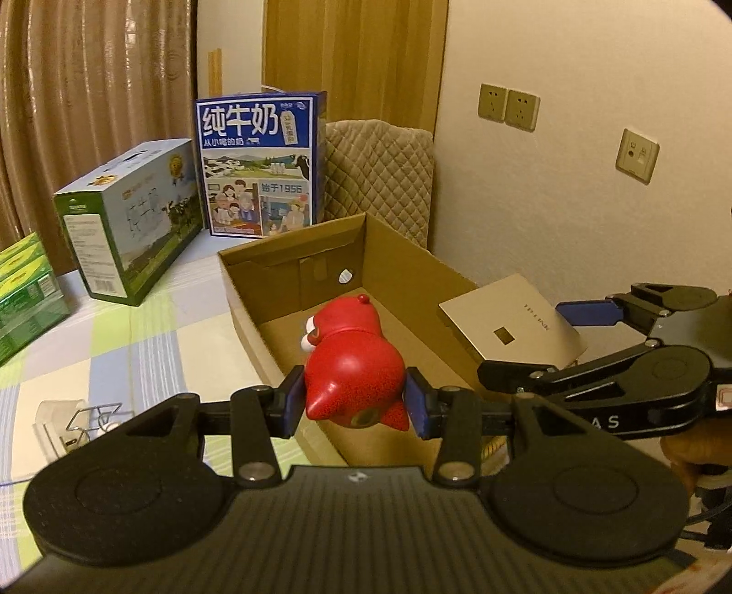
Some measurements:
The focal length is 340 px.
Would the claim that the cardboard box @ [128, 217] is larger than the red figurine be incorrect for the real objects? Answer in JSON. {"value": "no"}
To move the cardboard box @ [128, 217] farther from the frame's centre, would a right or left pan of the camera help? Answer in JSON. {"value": "right"}
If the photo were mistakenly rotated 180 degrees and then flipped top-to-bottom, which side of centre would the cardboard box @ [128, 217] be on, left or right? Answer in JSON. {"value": "right"}
